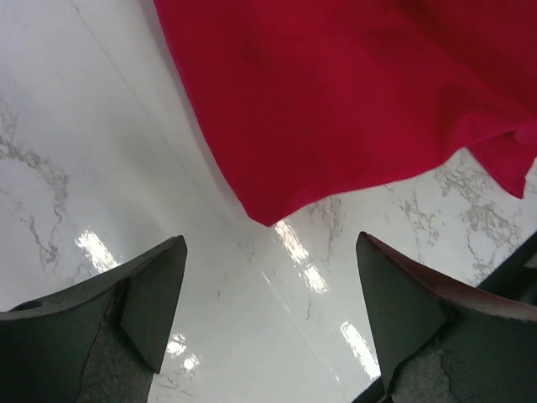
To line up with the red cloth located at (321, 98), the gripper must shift right.
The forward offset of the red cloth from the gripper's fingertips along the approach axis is 87 mm.
